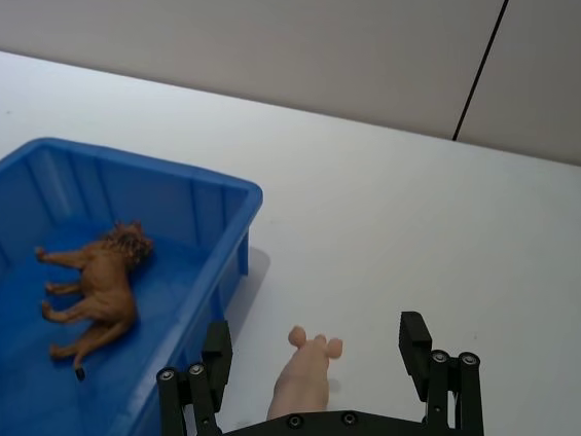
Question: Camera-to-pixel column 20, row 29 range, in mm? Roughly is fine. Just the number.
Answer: 551

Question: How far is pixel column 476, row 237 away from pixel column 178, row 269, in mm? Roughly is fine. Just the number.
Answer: 263

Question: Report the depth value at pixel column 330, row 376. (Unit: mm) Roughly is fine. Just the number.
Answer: 257

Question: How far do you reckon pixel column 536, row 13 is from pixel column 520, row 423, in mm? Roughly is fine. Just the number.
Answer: 374

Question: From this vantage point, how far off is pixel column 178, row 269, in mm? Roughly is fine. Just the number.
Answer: 309

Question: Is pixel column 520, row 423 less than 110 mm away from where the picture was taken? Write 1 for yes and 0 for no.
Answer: 0

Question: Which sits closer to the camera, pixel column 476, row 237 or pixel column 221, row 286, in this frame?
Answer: pixel column 221, row 286

